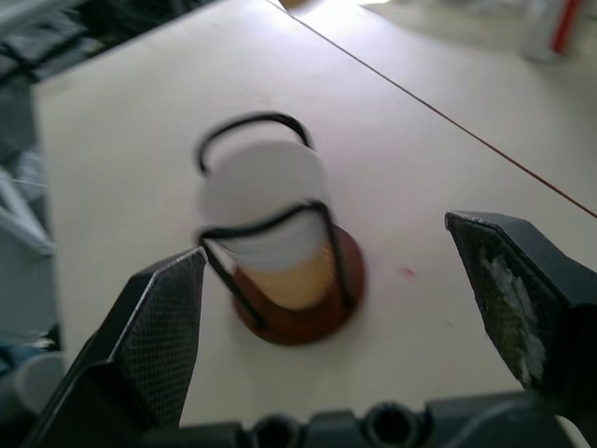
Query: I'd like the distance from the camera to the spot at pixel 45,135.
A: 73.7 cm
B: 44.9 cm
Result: B: 44.9 cm
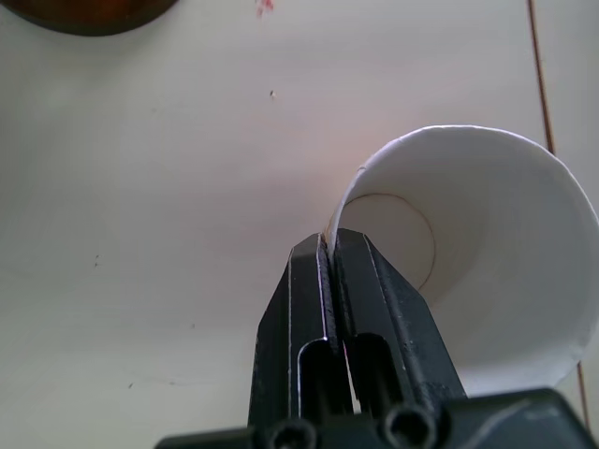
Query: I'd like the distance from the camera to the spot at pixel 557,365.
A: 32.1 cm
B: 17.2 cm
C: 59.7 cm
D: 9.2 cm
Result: D: 9.2 cm
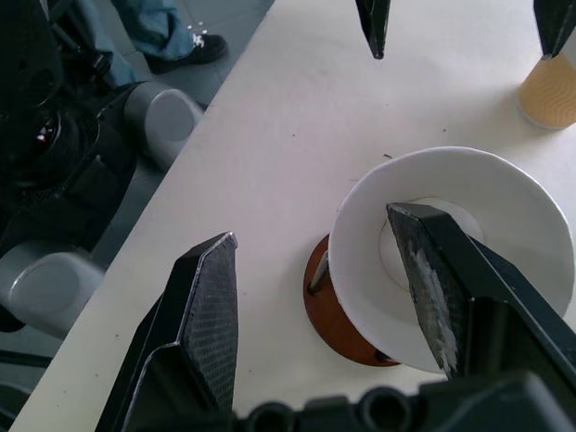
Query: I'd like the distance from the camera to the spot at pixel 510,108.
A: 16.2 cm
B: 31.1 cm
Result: B: 31.1 cm
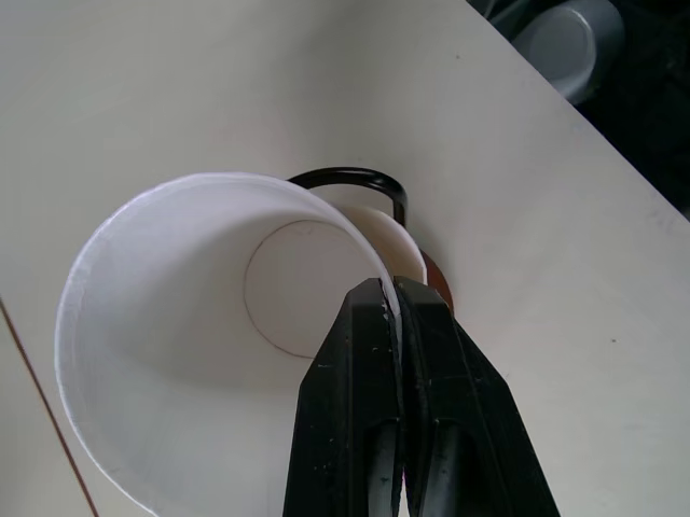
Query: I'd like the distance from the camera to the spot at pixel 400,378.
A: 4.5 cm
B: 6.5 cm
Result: B: 6.5 cm
